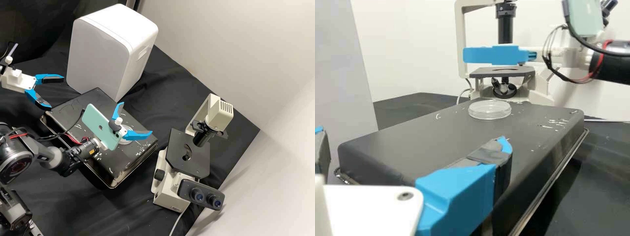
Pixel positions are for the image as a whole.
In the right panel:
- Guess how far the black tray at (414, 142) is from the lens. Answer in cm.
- approximately 28.7 cm
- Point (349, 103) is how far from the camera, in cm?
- approximately 32.7 cm
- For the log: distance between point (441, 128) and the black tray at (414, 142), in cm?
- approximately 6.2 cm
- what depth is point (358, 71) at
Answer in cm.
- approximately 33.3 cm
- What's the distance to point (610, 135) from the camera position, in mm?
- approximately 514 mm
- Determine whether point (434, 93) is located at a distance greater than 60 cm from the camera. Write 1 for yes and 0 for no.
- 1
